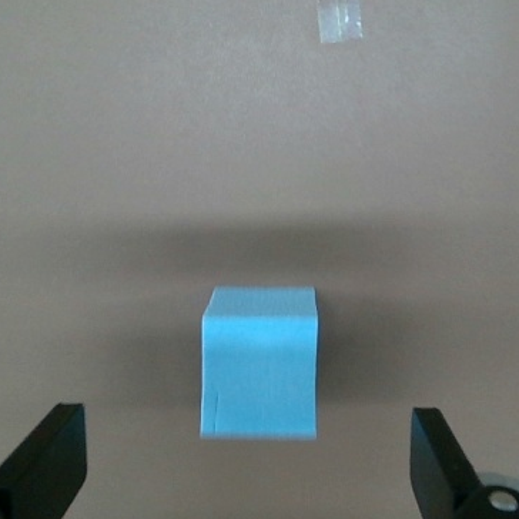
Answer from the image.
Right now, the blue block at x=260, y=331 is 11.0 cm from the gripper tips.
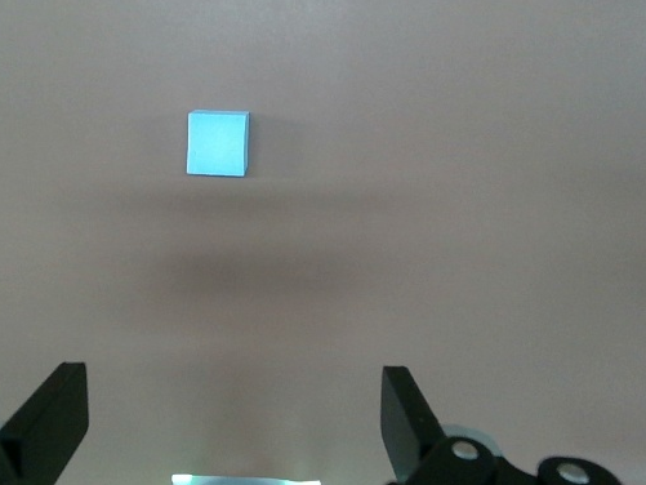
Right now, the blue block at x=217, y=134 is 36.1 cm from the gripper tips.
